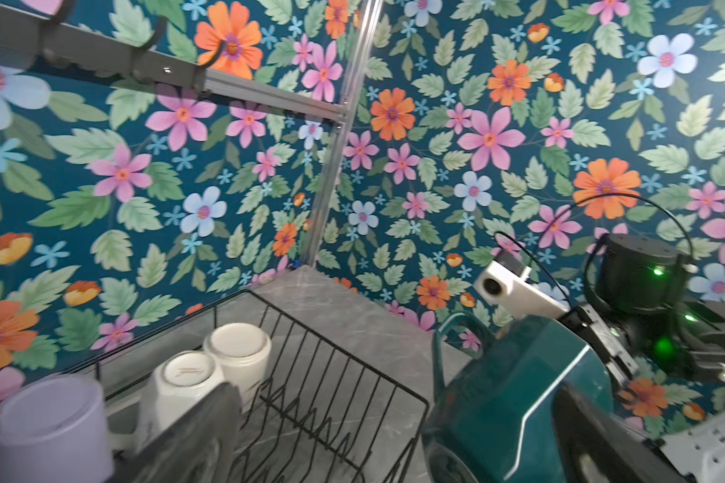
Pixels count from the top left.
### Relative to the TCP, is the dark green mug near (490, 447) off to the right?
Yes

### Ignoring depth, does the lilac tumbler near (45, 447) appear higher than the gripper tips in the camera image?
No.

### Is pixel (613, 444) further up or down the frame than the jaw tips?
Pixel (613, 444) is further down in the frame.

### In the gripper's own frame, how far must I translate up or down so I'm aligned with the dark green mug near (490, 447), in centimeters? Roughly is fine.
Move 8 centimeters down.

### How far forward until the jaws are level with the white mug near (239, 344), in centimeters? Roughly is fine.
I'd say 26 centimeters.

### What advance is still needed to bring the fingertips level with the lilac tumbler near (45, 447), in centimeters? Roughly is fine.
About 7 centimeters along the axis.

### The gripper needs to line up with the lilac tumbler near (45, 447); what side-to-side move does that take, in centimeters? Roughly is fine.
Best guess: 25 centimeters left.

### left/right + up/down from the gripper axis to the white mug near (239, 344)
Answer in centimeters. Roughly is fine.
Move 22 centimeters left and 26 centimeters down.

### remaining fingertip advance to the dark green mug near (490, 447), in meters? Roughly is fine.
It's 0.03 meters.

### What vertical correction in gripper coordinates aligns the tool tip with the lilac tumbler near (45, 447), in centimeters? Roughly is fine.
You'd move 15 centimeters down.

